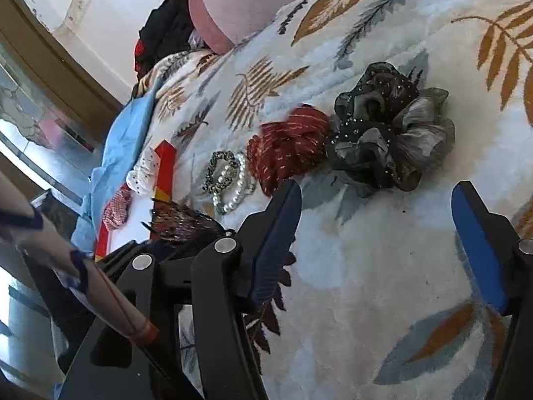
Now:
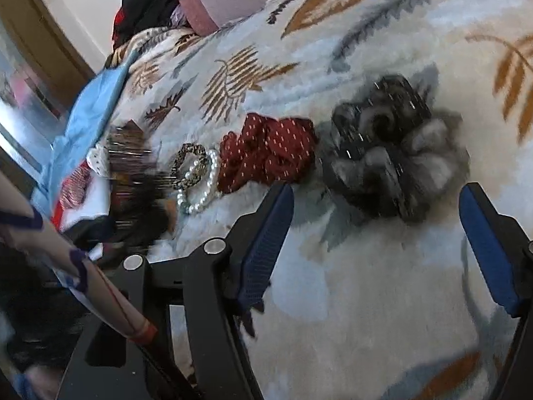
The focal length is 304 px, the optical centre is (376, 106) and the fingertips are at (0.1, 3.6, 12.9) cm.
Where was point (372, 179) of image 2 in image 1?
[369, 156]
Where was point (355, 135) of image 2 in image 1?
[351, 119]
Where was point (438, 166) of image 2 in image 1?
[425, 138]
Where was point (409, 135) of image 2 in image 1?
[399, 114]
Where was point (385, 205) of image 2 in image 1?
[381, 177]
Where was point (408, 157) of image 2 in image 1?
[399, 133]
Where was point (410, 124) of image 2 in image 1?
[400, 105]
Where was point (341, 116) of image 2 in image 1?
[341, 106]
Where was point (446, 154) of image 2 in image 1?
[433, 127]
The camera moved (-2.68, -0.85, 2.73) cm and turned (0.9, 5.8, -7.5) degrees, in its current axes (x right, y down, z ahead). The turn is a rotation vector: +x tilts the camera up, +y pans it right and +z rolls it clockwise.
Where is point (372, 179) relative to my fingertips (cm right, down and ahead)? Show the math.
Match in image 1: (369, 156)
Lens distortion: small
Without the rotation = (369, 156) rotated by (-0.9, -5.8, 7.5) degrees = (331, 158)
Shift in x = 331 - 372 = -41 px
Pixels from centre = 331 - 376 = -45 px
Depth = (focal length * move right - pixels from centre * move ahead) / shift = (304 * (-2.68) - (-45) * 2.73) / (-41) = (-814.72 - (-122.85)) / (-41) = -691.87 / (-41) = 16.9 cm
Right of the camera = (x - centre x) * depth / focal length = (372 - 376) * 16.9 / 304 = -0.2 cm
Down from the camera = (y - centre y) * depth / focal length = (179 - 106) * 16.9 / 304 = 4.1 cm
Offset = (right, down, depth) - fingertips = (-0.2, 4.1, 16.9) - (0.1, 3.6, 12.9) = (-0.3, 0.5, 4.0) cm
Between the fingers? no
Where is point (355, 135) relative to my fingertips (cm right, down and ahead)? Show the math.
Match in image 1: (351, 119)
Lens distortion: small
Without the rotation = (351, 119) rotated by (-0.9, -5.8, 7.5) degrees = (318, 119)
Shift in x = 318 - 355 = -37 px
Pixels from centre = 318 - 376 = -58 px
Depth = (focal length * move right - pixels from centre * move ahead) / shift = (304 * (-2.68) - (-58) * 2.73) / (-37) = (-814.72 - (-158.34)) / (-37) = -656.38 / (-37) = 17.7 cm
Right of the camera = (x - centre x) * depth / focal length = (355 - 376) * 17.7 / 304 = -1.2 cm
Down from the camera = (y - centre y) * depth / focal length = (135 - 106) * 17.7 / 304 = 1.7 cm
Offset = (right, down, depth) - fingertips = (-1.2, 1.7, 17.7) - (0.1, 3.6, 12.9) = (-1.3, -1.9, 4.8) cm
Between the fingers? no
